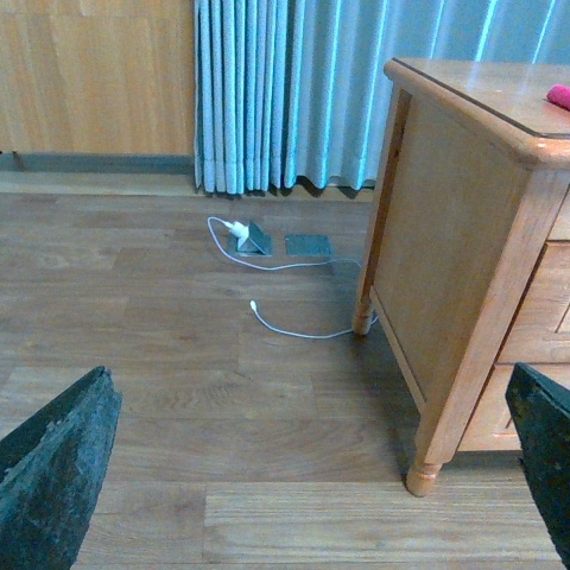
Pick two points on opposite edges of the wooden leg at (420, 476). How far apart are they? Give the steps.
Actual span ≈ 3.8 cm
Endpoints: (408, 472), (434, 482)
Span in pixels = sqrt((434 - 408)^2 + (482 - 472)^2) = 28 px
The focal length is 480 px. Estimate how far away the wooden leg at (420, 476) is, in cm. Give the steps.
Depth = focal length * actual span / span in pixels = 480 * 3.8 / 28 = 65.1 cm
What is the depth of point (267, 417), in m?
0.813
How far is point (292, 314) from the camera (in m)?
1.069
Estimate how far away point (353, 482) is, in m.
0.707
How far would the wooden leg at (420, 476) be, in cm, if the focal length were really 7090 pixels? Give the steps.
Depth = focal length * actual span / span in pixels = 7090 * 3.8 / 28 = 962.2 cm
